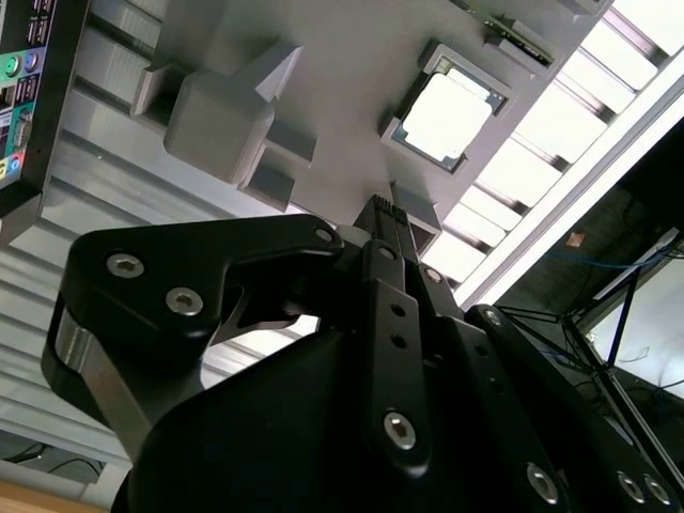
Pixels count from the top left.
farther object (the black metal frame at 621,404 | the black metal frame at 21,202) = The black metal frame at 621,404.
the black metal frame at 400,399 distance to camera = 2.8 inches.
